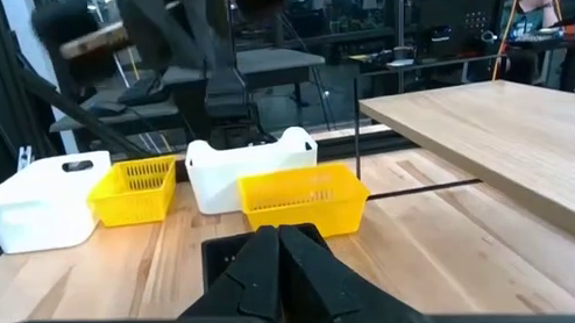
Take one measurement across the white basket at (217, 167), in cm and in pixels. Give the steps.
Actual span ≈ 18.6 cm
Edge pixels: (190, 179), (315, 161)
Span in pixels = sqrt((315 - 190)^2 + (179 - 161)^2) = 126 px
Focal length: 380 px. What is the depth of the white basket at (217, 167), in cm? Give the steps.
Distance = focal length * actual span / span in pixels = 380 * 18.6 / 126 = 56.1 cm
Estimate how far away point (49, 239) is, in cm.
52.6
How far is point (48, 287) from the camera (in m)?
0.45
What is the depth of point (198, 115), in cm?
110.2
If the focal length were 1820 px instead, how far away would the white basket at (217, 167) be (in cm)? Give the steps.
Distance = focal length * actual span / span in pixels = 1820 * 18.6 / 126 = 268.7 cm
